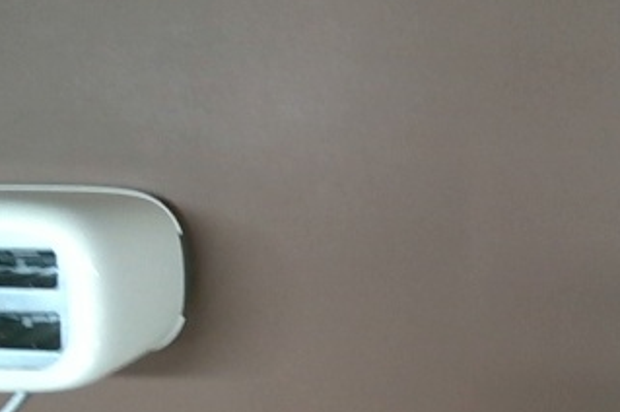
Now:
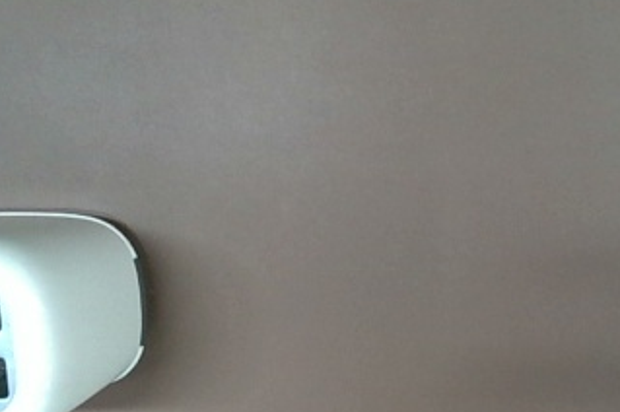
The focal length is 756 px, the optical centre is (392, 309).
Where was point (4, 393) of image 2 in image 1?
[57, 347]
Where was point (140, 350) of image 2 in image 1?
[182, 319]
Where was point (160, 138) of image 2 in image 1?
[207, 122]
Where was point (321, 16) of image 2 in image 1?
[362, 11]
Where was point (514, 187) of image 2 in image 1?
[539, 177]
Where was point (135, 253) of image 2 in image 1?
[180, 229]
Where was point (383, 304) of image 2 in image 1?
[411, 285]
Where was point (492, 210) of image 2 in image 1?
[518, 199]
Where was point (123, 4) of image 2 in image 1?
out of view
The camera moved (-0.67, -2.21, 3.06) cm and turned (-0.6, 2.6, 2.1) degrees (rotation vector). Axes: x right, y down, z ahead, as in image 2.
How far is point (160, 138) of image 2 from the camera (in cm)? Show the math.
In image 1: (207, 122)
Lens distortion: small
Corrected for the turn = (207, 122) rotated by (0.6, -2.6, -2.1) degrees = (163, 119)
Shift in y = 119 - 138 = -19 px
Pixels from centre = 119 - 309 = -190 px
Depth = (focal length * move down - pixels from centre * move ahead) / shift = (756 * (-2.21) - (-190) * 3.06) / (-19) = (-1670.76 - (-581.4)) / (-19) = -1089.36 / (-19) = 57.3 cm
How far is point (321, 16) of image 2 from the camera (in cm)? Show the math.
In image 1: (362, 11)
Lens distortion: small
Corrected for the turn = (362, 11) rotated by (0.6, -2.6, -2.1) degrees = (316, 3)
Shift in y = 3 - 16 = -13 px
Pixels from centre = 3 - 309 = -306 px
Depth = (focal length * move down - pixels from centre * move ahead) / shift = (756 * (-2.21) - (-306) * 3.06) / (-13) = (-1670.76 - (-936.36)) / (-13) = -734.4 / (-13) = 56.5 cm
